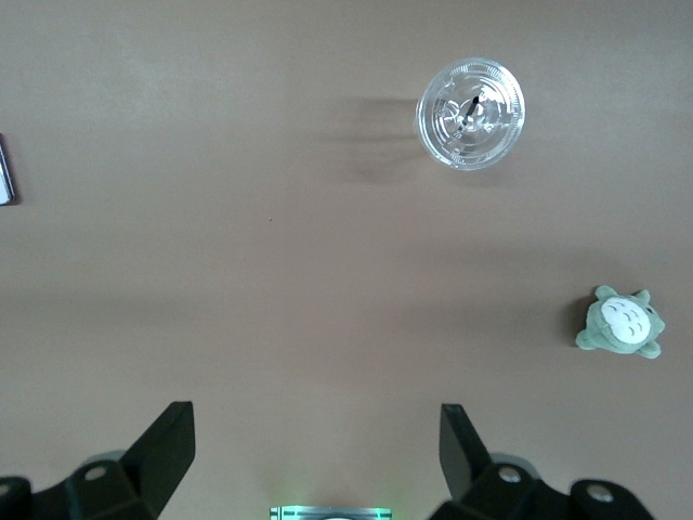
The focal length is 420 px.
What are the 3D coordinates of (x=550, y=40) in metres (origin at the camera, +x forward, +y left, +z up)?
(0.497, -0.241, 0.265)

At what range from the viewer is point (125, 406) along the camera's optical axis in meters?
0.618

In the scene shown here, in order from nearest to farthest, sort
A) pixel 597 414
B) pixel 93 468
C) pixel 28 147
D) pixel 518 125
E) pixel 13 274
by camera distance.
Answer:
pixel 93 468
pixel 518 125
pixel 28 147
pixel 13 274
pixel 597 414

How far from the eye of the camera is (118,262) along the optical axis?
21.98 inches

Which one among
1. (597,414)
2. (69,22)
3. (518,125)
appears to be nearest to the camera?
(518,125)

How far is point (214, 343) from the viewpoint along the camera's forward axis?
1.946 ft

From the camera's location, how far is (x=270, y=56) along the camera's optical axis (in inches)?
19.48

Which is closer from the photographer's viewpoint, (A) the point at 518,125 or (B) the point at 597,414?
(A) the point at 518,125

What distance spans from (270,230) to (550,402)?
1.600 feet

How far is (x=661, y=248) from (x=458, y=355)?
1.026 feet

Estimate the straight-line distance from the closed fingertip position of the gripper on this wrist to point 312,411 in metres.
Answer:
0.492

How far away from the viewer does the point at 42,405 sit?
0.613 metres

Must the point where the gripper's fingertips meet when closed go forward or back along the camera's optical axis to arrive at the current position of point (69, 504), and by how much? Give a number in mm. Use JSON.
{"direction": "back", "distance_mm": 68}

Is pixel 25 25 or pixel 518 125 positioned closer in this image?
pixel 518 125

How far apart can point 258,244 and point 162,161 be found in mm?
156

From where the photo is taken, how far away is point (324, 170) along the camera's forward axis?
1.744 feet

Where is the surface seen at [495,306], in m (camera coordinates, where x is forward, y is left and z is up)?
(0.586, -0.205, -0.062)

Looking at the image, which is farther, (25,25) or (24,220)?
(24,220)

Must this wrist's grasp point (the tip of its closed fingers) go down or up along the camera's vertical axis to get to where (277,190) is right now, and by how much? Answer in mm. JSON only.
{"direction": "up", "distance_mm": 151}

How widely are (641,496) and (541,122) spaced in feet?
2.055

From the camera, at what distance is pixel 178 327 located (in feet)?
1.920

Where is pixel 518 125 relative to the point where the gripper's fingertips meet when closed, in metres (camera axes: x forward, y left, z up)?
(0.218, -0.166, 0.185)

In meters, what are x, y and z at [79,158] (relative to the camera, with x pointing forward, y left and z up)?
(0.521, 0.339, 0.129)

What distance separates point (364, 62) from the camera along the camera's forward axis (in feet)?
1.636

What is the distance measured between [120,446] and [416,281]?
515mm

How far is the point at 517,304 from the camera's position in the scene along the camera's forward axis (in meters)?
0.587

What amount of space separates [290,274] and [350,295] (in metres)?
0.086
